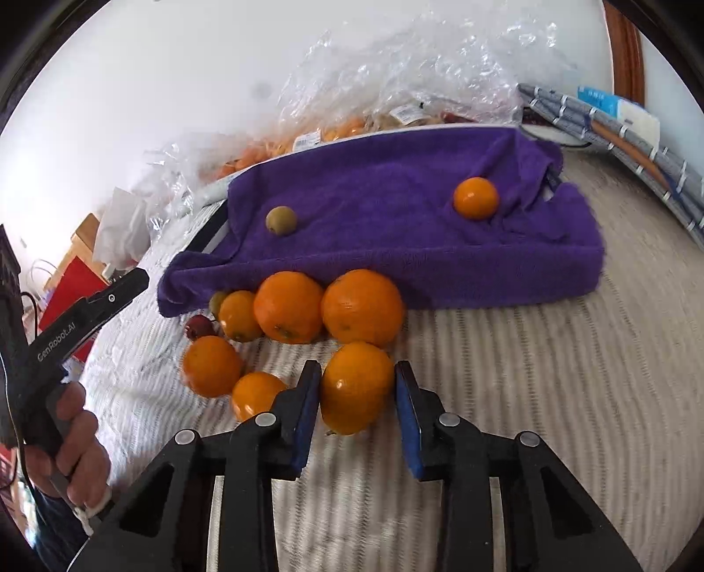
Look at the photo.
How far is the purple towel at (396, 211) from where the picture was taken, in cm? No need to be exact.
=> 21 centimetres
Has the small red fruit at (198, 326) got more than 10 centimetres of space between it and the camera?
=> Yes
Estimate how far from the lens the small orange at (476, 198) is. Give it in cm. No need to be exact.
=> 16 centimetres
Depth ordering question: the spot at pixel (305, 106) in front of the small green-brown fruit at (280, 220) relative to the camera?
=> No
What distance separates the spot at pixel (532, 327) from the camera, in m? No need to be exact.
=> 0.12 metres
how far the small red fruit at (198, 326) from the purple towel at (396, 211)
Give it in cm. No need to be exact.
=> 18 centimetres
